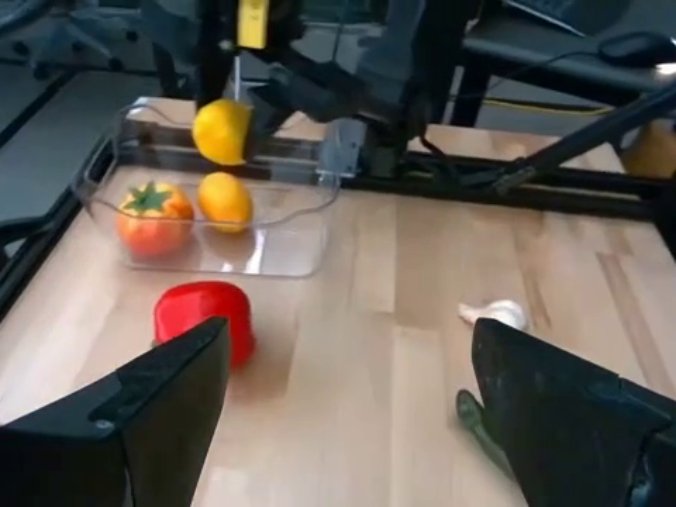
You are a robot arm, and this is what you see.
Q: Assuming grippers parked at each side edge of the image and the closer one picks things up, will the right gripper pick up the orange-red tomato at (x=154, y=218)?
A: no
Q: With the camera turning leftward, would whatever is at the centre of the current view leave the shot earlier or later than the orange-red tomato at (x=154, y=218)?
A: earlier
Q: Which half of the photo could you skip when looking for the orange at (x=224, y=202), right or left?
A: right
